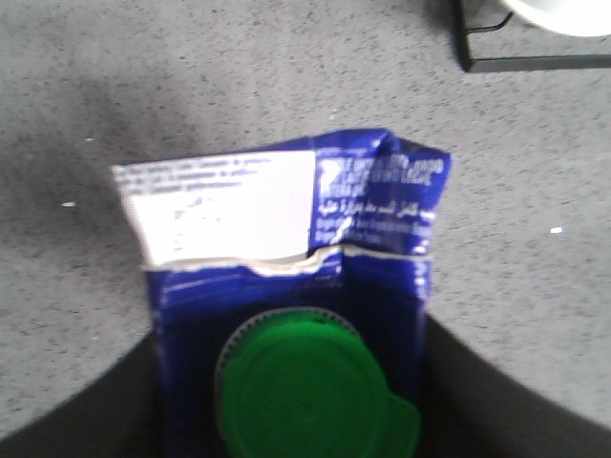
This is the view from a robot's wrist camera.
Input: Does the point at (430, 412) appear closer to the camera than the point at (40, 223) in this picture? Reply YES or NO.
Output: YES
Input: Straight-line distance, the point at (113, 253) to the point at (40, 223) (centimeters)? No need to be exact. Don't use digits.
Output: Five centimetres
Input: Work out how far the point at (489, 48) is from the point at (306, 37). Measure in centimeters. No need to be exact. Don't use digits.
Output: Thirteen centimetres
Input: Check if the point at (113, 253) is closer to camera than the point at (306, 37). Reply YES or NO.
Output: YES
